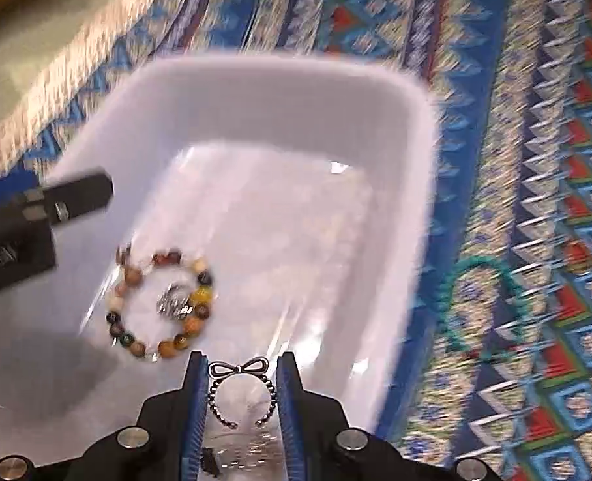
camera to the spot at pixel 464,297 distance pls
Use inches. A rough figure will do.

9 in.

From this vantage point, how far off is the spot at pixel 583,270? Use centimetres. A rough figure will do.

21 cm.

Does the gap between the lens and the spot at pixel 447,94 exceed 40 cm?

Nope.

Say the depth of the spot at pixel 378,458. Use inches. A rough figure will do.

3 in.

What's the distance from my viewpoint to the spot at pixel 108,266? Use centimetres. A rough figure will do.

25 cm.

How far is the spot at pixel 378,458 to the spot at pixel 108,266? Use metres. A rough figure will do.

0.23 m.

